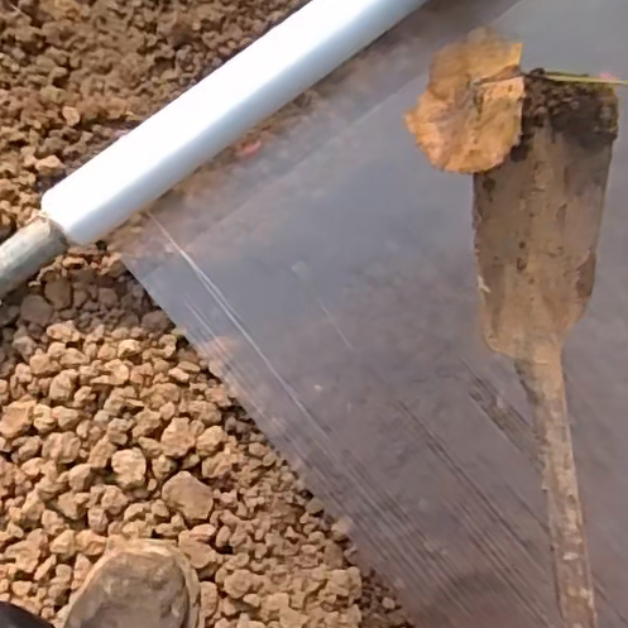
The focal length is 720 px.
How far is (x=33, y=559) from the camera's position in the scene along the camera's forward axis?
58.7 cm

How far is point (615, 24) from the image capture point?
0.636 m

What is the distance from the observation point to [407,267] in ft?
2.177

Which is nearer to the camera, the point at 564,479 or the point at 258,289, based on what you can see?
the point at 564,479

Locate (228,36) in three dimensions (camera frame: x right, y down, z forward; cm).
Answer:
(-8.4, -27.1, 70.2)

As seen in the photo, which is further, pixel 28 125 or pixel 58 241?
pixel 28 125

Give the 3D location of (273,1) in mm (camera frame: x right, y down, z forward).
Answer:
(-40, -307, 707)

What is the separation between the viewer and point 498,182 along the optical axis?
34.3 cm

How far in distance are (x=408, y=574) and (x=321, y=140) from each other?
1.324 feet

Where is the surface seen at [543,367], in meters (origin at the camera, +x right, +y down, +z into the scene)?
(0.115, 0.026, 0.362)

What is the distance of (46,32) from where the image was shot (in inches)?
27.50

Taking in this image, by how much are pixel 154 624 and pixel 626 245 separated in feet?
1.713

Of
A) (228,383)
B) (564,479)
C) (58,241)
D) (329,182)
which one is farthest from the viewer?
(329,182)

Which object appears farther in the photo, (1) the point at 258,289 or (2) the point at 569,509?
(1) the point at 258,289

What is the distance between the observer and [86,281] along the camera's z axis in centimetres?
61.6

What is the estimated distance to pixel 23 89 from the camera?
67.5 centimetres

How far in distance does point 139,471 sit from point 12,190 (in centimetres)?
26.5

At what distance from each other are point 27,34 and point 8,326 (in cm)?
29.7

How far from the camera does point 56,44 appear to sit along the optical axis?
69.8 centimetres

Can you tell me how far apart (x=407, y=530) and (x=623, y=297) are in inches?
11.57

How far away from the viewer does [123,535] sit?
585 mm

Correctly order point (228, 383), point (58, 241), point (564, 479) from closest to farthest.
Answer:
1. point (564, 479)
2. point (58, 241)
3. point (228, 383)

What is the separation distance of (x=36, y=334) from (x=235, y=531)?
229 millimetres
